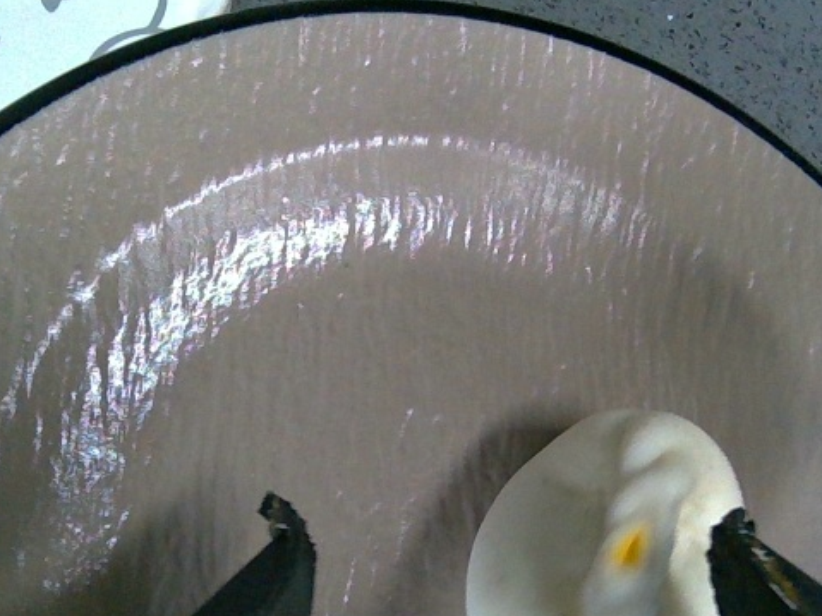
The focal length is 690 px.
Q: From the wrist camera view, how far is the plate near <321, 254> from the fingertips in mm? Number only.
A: 74
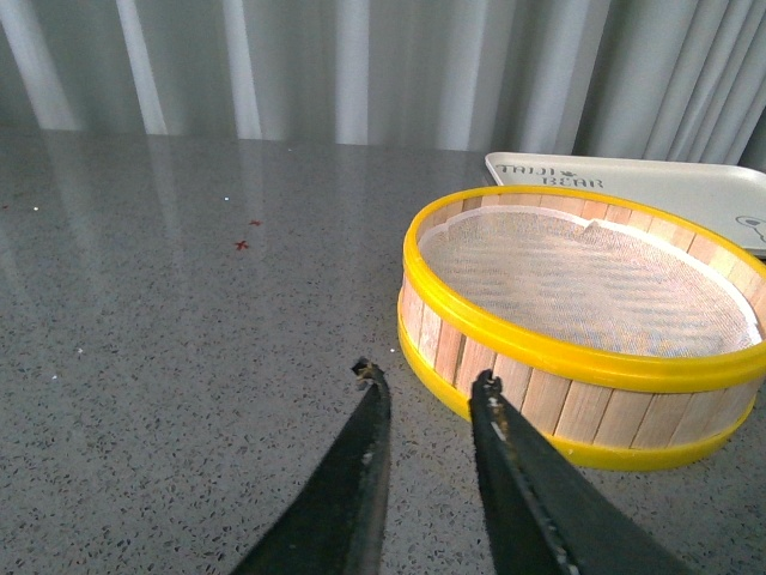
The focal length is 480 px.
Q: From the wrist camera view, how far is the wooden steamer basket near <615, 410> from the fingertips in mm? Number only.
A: 151
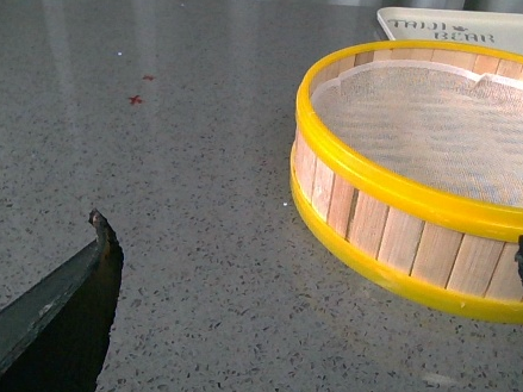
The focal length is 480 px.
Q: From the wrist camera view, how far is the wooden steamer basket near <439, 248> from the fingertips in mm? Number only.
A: 138
